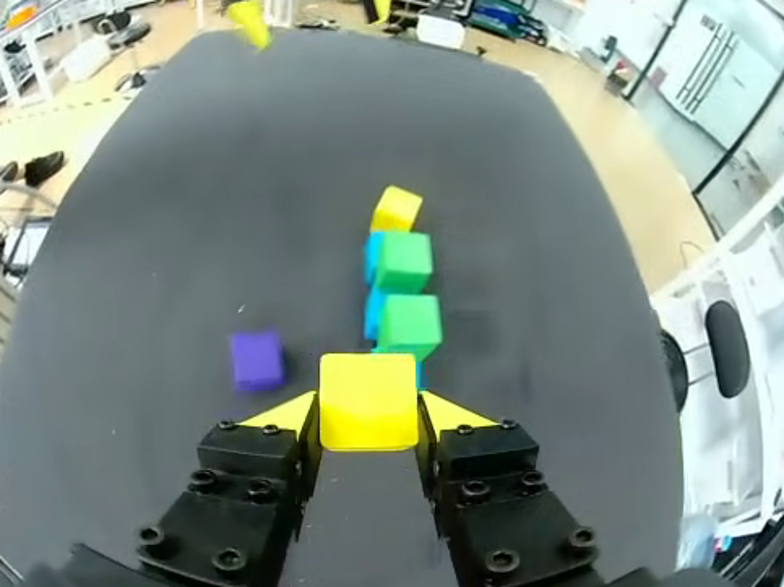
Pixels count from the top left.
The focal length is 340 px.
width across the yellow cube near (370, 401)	1.1 inches
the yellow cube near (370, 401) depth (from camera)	3.7 inches
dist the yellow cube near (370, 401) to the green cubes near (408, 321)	3.9 inches
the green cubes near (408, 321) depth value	7.5 inches
